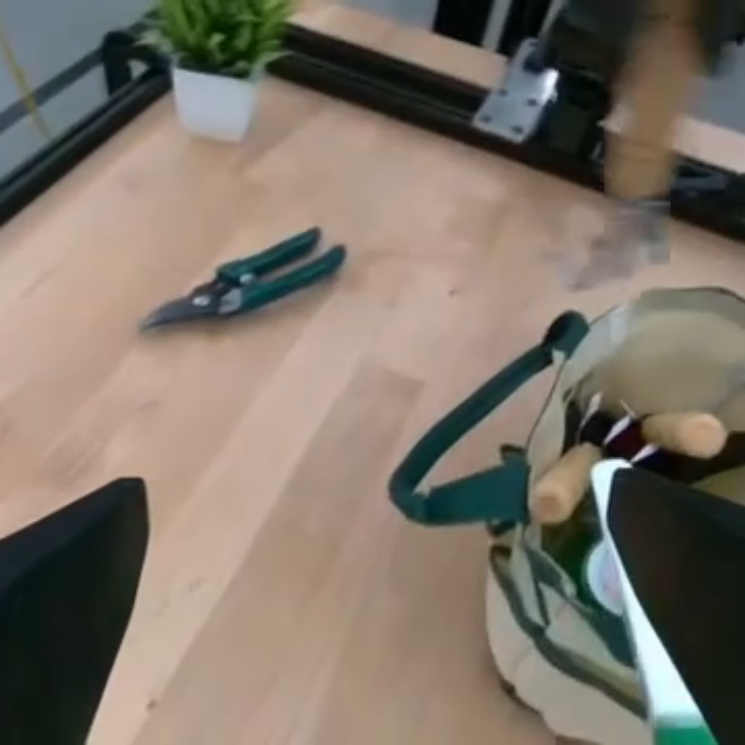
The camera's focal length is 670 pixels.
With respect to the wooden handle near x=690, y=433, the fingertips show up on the left side of the frame.
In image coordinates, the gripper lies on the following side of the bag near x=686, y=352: left.
